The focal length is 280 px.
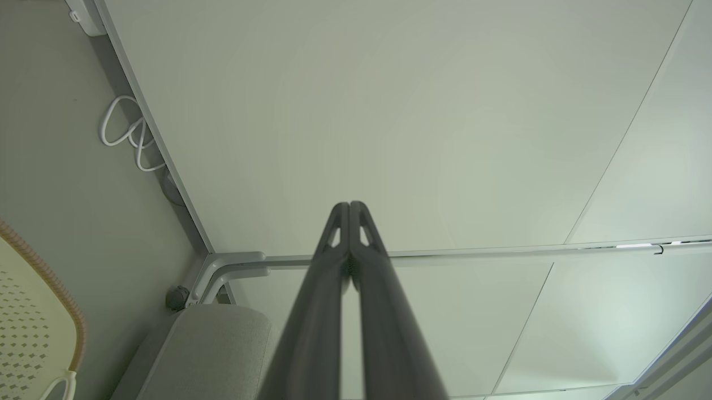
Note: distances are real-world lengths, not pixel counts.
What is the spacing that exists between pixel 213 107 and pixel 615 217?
3.957ft

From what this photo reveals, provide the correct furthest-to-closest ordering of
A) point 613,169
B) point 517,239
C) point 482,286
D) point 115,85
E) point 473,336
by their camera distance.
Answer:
1. point 473,336
2. point 482,286
3. point 517,239
4. point 613,169
5. point 115,85

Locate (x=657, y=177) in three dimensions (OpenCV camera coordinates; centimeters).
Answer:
(88.4, -6.4, 75.6)

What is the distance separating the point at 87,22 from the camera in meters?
0.523

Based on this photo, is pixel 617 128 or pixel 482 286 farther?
pixel 482 286

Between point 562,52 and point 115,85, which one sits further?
point 115,85

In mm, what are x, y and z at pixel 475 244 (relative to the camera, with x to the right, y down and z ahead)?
(395, 146, 912)

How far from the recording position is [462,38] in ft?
1.807

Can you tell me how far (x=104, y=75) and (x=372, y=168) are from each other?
2.178ft

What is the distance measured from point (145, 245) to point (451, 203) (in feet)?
2.765

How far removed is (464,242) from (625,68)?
1.963ft

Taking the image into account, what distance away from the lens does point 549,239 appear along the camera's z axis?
904mm

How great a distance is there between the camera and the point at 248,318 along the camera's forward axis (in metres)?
0.675

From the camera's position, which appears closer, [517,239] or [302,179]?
[302,179]

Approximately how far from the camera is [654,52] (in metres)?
0.549

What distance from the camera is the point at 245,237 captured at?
2.889ft

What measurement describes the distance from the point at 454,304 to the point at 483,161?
24.23 inches

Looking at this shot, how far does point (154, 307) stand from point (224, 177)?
399 mm

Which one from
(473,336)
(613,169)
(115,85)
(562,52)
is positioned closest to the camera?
(562,52)

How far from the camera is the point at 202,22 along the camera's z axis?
52.7cm

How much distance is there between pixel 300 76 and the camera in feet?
1.948

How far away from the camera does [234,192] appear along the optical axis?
77.6 centimetres

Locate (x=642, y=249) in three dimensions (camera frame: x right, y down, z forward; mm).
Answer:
(972, 170, 889)
